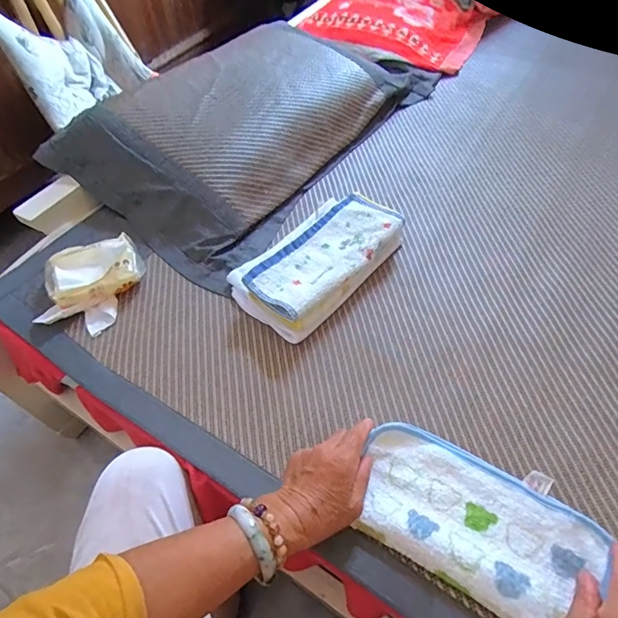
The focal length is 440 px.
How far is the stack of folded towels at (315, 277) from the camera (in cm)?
65.1
